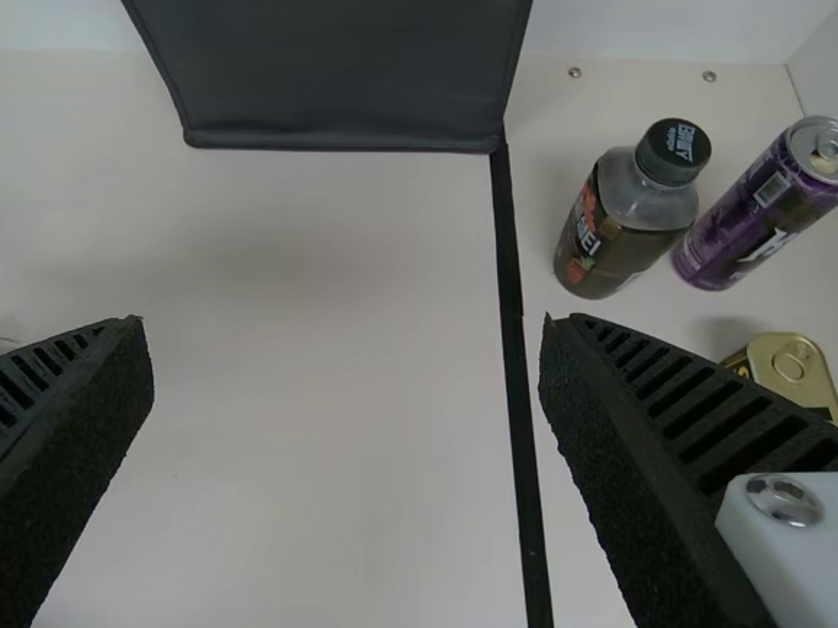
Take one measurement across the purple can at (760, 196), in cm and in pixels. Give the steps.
Real size ≈ 5.5 cm
Endpoints: (740, 176), (797, 233)
Size in the image = √((797 - 740)² + (233 - 176)²) = 81 px
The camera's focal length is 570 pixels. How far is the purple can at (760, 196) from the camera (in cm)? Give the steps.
Depth = focal length × real size / size in the image = 570 × 5.5 / 81 = 38.7 cm
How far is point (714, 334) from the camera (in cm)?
47.1
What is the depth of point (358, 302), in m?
0.48
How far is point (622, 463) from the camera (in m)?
0.08
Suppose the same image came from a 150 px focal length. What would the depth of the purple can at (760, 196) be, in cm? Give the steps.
Depth = focal length × real size / size in the image = 150 × 5.5 / 81 = 10.2 cm
